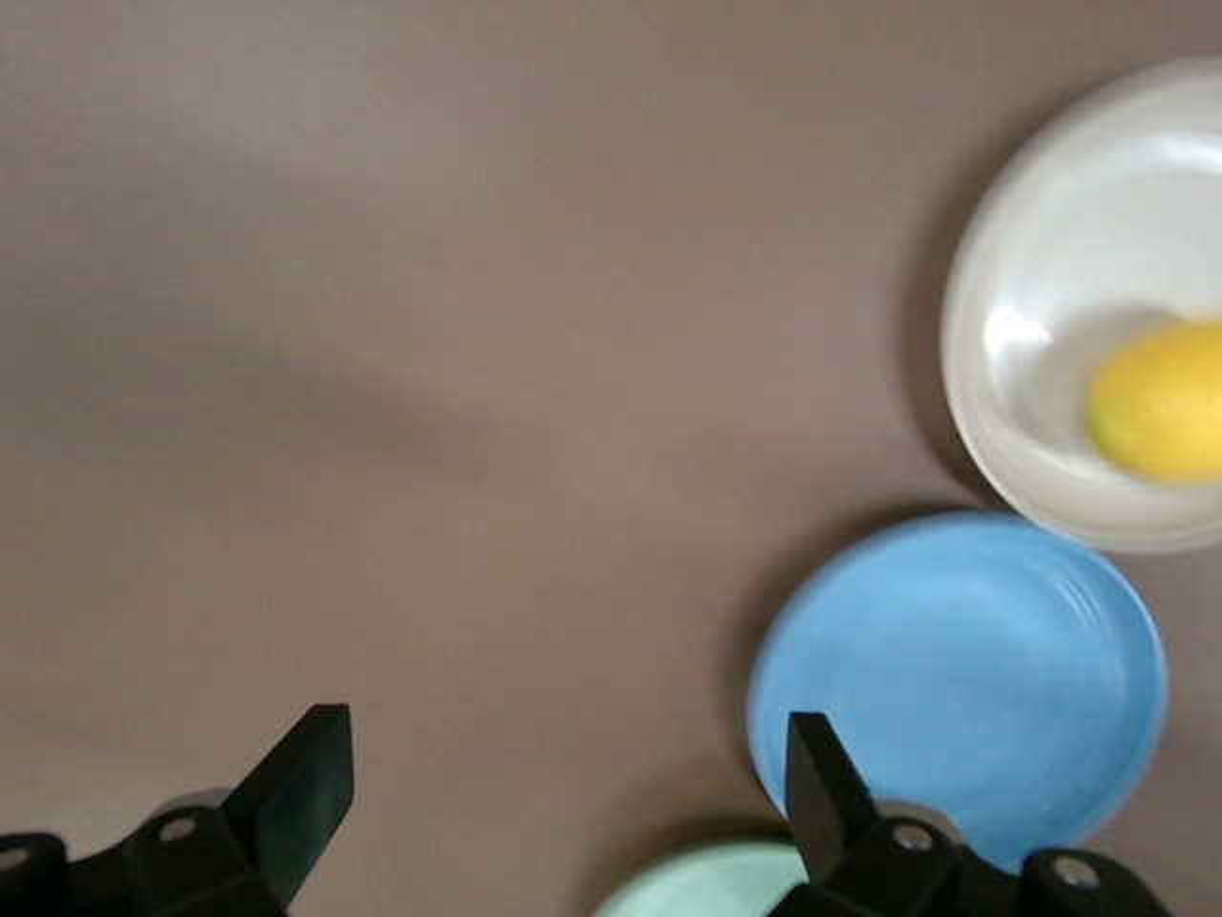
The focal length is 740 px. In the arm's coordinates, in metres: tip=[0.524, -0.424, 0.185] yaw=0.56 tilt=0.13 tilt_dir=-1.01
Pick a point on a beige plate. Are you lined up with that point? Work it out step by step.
Beige plate: at (1070, 228)
Where the gripper would land: (593, 517)
Offset right in the picture ≈ 0.202 m
Offset up in the picture ≈ 0.124 m
Picture right, in the arm's axes = (cos(yaw), sin(yaw)) = (cos(0.56), sin(0.56)) = (0.847, 0.531)
Picture up, in the arm's axes = (-sin(yaw), cos(yaw)) = (-0.531, 0.847)
Move = offset right * picture right + offset up * picture up = 0.202 * (0.847, 0.531) + 0.124 * (-0.531, 0.847) = (0.105, 0.212) m
New position = tip + move = (0.524, -0.424) + (0.105, 0.212) = (0.629, -0.212) m
Length of the move = sqrt(0.105^2 + 0.212^2) = 0.237 m
Lined up (within 0.02 m)? 0.237 >= 0.02, so no
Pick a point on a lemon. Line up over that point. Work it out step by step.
Lemon: at (1158, 396)
Where the gripper would land: (593, 517)
Offset right in the picture ≈ 0.224 m
Offset up in the picture ≈ 0.057 m
Picture right, in the arm's axes = (cos(yaw), sin(yaw)) = (cos(0.56), sin(0.56)) = (0.847, 0.531)
Picture up, in the arm's axes = (-sin(yaw), cos(yaw)) = (-0.531, 0.847)
Move = offset right * picture right + offset up * picture up = 0.224 * (0.847, 0.531) + 0.057 * (-0.531, 0.847) = (0.159, 0.167) m
New position = tip + move = (0.524, -0.424) + (0.159, 0.167) = (0.683, -0.257) m
Length of the move = sqrt(0.159^2 + 0.167^2) = 0.231 m
Lined up before moving (within 0.02 m)? 0.231 >= 0.02, so no
